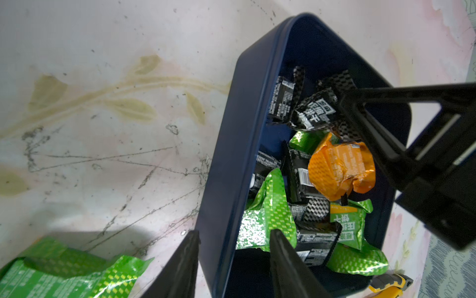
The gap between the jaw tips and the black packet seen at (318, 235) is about four inches.
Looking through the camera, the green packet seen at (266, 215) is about five inches away.
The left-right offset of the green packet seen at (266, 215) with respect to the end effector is one inch to the right.
